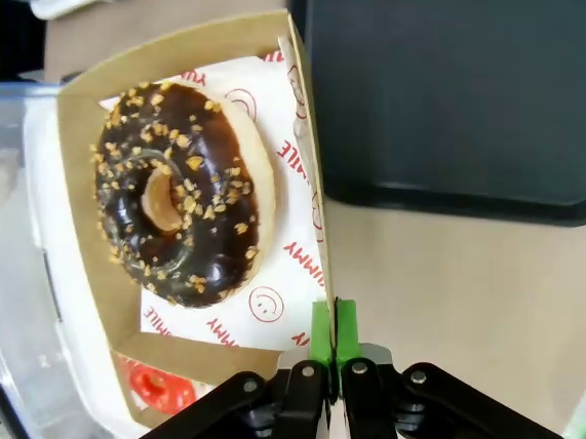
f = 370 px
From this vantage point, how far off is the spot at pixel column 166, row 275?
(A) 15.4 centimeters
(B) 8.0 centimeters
A

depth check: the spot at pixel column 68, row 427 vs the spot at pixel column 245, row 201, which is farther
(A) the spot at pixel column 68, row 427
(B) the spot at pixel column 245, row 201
A

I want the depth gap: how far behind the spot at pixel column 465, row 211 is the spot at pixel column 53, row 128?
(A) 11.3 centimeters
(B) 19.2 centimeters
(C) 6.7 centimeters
A

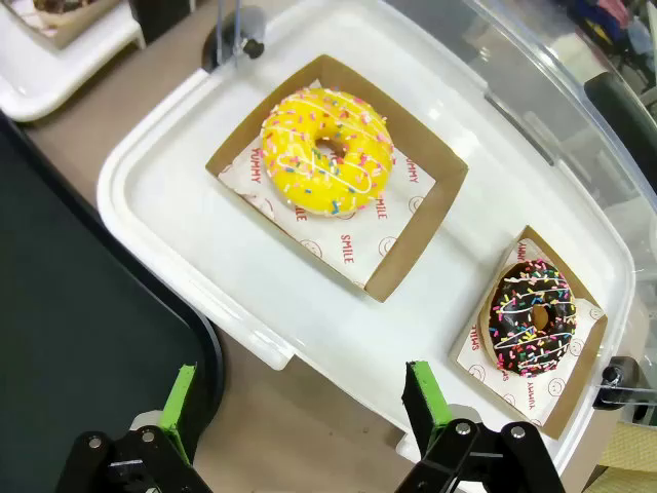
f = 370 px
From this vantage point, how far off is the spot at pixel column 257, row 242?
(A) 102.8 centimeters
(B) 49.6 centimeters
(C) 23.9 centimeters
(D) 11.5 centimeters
C

